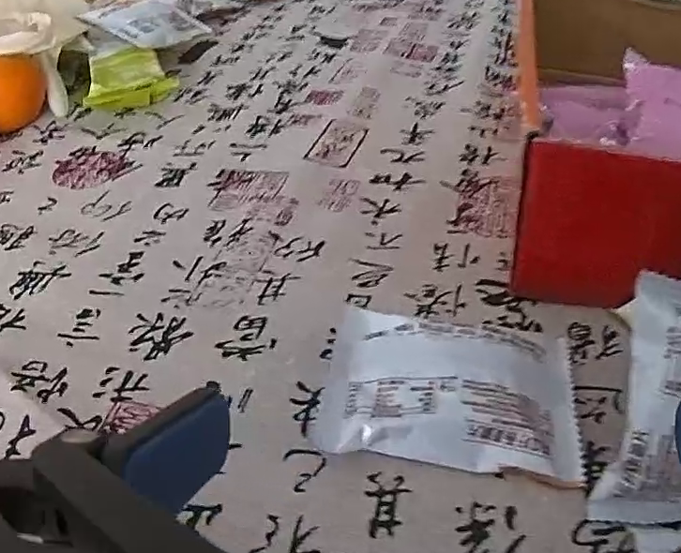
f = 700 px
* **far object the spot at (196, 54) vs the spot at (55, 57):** the spot at (196, 54)
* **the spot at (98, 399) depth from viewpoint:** 9.0 inches
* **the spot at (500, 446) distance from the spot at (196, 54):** 14.6 inches
